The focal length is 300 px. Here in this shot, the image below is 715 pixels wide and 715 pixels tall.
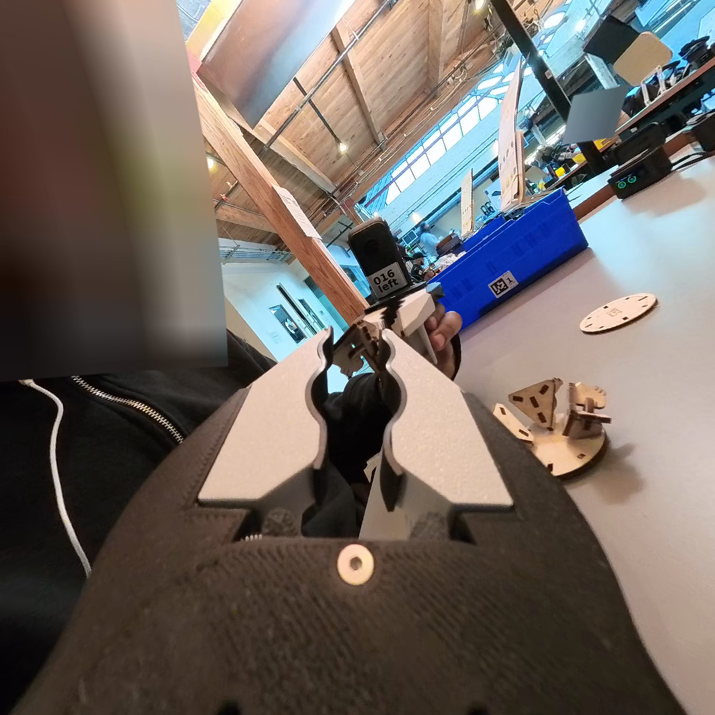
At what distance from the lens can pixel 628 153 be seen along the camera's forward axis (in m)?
0.585

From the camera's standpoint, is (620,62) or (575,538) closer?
(575,538)

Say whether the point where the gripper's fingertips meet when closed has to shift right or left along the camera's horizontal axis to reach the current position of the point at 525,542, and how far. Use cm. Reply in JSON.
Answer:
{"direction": "right", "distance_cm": 3.2}

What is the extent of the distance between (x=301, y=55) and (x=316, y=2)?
28.7 centimetres

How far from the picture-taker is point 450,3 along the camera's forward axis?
152.34 inches

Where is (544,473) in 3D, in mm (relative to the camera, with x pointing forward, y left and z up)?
(69, -43, -27)

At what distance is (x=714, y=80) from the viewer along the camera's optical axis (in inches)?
63.01

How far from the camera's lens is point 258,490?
6.5cm

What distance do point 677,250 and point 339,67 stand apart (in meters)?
4.931

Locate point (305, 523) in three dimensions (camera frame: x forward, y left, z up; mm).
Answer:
(254, 44, -140)

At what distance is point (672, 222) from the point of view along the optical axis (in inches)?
13.65

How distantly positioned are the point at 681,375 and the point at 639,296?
0.409 ft

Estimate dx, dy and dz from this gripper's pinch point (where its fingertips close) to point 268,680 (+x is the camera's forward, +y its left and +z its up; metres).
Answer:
(-0.114, 0.012, -0.056)

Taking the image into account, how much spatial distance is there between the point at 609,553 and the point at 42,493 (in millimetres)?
294

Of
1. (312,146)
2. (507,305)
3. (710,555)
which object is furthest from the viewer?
(312,146)

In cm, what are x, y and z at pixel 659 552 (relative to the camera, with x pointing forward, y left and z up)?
(10.8, -10.9, -7.0)

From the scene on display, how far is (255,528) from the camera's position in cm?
6.3

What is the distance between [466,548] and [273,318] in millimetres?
5120

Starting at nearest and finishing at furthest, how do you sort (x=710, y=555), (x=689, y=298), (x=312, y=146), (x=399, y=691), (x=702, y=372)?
(x=399, y=691) → (x=710, y=555) → (x=702, y=372) → (x=689, y=298) → (x=312, y=146)

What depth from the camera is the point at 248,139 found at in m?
3.427

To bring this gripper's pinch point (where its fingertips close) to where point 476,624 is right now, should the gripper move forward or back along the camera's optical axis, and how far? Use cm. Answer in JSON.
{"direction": "back", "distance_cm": 10.9}

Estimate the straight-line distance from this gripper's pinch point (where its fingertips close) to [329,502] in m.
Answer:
0.207

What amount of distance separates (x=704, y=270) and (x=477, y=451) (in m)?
0.299

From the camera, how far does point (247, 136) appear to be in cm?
337.9

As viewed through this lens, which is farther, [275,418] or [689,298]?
[689,298]

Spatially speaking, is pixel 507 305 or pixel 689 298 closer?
pixel 689 298

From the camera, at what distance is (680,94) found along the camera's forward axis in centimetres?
180.6
